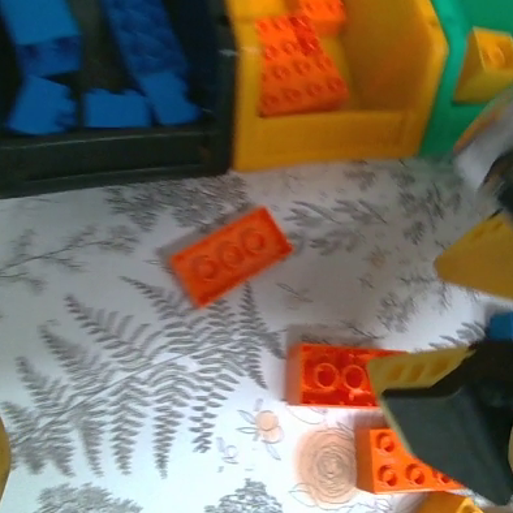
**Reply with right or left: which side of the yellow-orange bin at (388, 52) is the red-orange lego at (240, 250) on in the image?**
Left

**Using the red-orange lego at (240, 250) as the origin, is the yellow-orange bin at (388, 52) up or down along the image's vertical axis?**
Up

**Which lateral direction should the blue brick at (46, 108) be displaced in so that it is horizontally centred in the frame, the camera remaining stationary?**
Right

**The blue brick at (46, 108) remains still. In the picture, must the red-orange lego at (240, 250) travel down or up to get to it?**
Up

